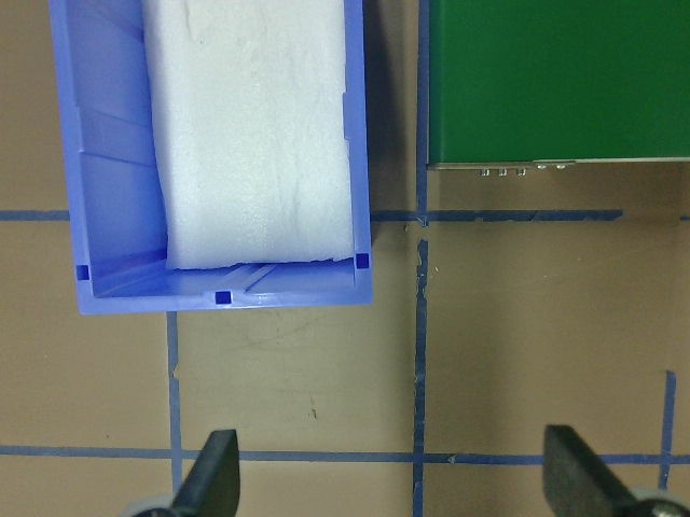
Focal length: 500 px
Q: Which way is the blue bin at 113,189, left or right of the gripper jaws?
A: left
Q: how far do I still have to push forward to be even with the blue bin at 113,189
Report lengths in mm.
A: about 216 millimeters
Q: What's the vertical misalignment between the gripper heading and the blue bin at 113,189, seen in the wrist cam? Report lengths in mm.
A: up: 86 millimeters
